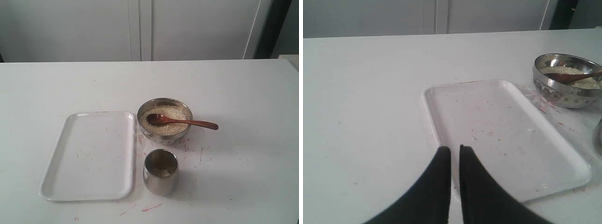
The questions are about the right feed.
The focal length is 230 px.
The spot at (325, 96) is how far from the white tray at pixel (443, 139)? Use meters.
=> 0.265 m
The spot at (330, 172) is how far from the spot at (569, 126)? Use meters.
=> 0.428 m
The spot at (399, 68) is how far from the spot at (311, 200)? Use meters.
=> 0.358 m
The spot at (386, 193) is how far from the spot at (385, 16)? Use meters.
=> 0.708 m
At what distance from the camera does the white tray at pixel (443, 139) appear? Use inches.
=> 15.6 in
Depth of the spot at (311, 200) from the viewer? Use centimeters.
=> 30.2 cm
